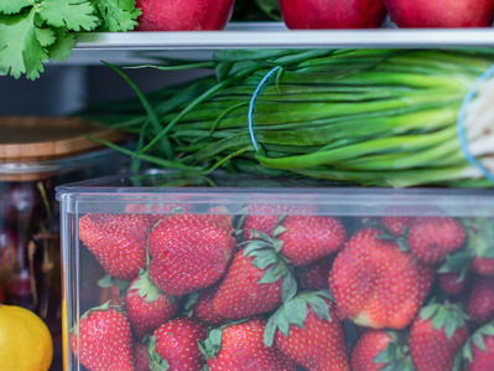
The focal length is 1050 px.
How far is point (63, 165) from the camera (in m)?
0.694
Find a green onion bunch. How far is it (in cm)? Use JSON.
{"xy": [321, 117], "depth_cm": 58.5}
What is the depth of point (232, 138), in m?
0.642
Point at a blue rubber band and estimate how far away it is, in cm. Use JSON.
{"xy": [464, 116], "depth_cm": 54.0}
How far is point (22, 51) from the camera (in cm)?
57.6
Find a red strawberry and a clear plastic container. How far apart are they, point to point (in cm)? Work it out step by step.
Red strawberry: at (378, 282), depth ≈ 56.9 cm
Clear plastic container: at (313, 295), depth ≈ 58.1 cm
Gap across the image ≈ 3.4 cm
Depth gap = 58.1 − 56.9 = 1.2 cm
Distance = √(gap across the image² + depth gap²) = √(3.4² + 1.2²) = 3.6 cm
